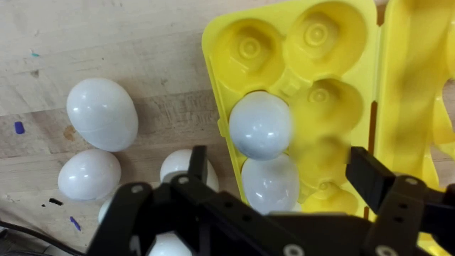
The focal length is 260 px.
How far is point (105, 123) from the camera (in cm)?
18.8
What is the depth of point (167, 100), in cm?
21.7
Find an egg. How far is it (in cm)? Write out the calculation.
Location: (271, 183)
Opposite edges: (243, 188), (299, 180)
Apparent size = √((299 − 243)² + (188 − 180)²) = 57 px
Physical size ≈ 4.1 cm
Distance = focal length × physical size ÷ apparent size = 260 × 4.1 ÷ 57 = 18.7 cm
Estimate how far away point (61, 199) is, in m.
0.29
